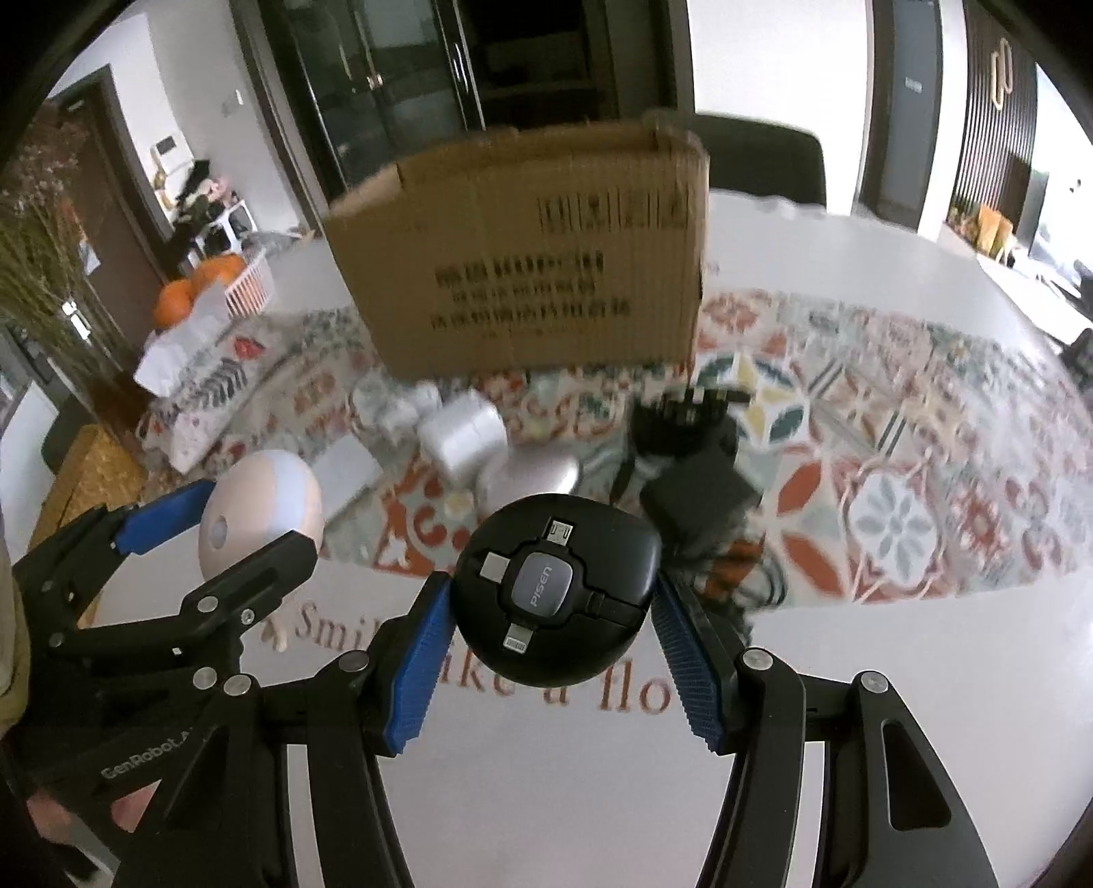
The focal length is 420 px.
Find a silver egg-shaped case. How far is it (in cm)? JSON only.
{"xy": [530, 475], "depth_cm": 22.1}
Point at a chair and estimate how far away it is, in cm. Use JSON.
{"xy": [759, 161], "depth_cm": 54.7}
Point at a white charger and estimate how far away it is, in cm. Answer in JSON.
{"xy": [462, 438], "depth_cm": 22.6}
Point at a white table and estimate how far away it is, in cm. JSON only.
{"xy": [889, 643], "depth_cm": 16.0}
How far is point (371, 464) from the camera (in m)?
0.259
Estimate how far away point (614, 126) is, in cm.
25.1
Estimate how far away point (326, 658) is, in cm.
20.3
